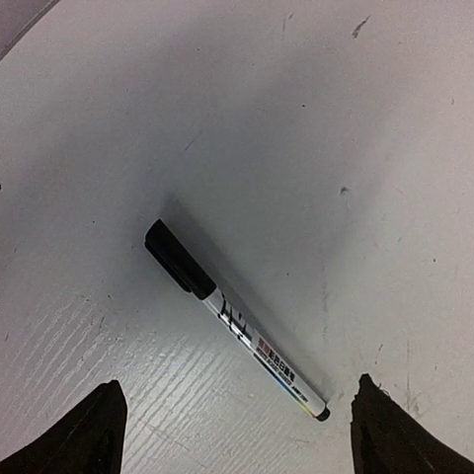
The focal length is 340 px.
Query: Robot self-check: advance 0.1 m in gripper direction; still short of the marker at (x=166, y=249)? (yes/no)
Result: no
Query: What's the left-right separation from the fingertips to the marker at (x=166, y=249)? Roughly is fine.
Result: Close to 0.04 m left.
